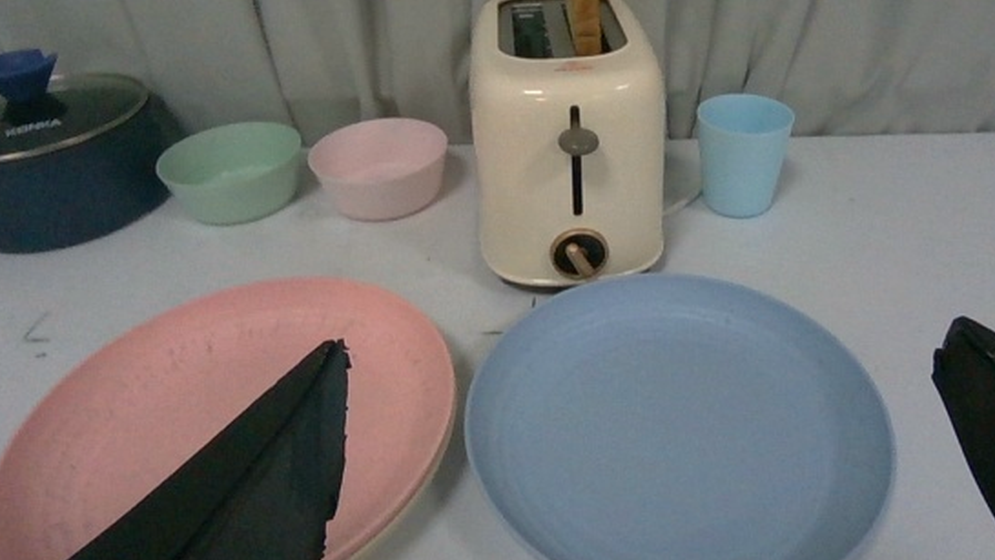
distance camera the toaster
Approximately 45.6 centimetres.
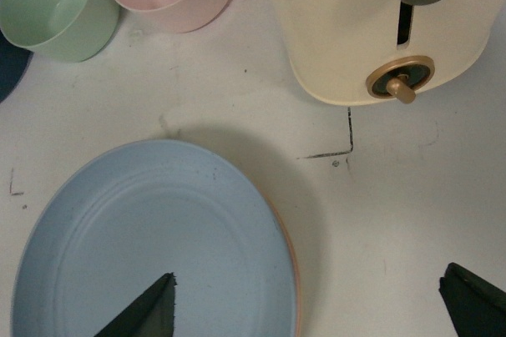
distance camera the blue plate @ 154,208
Approximately 26.1 centimetres.
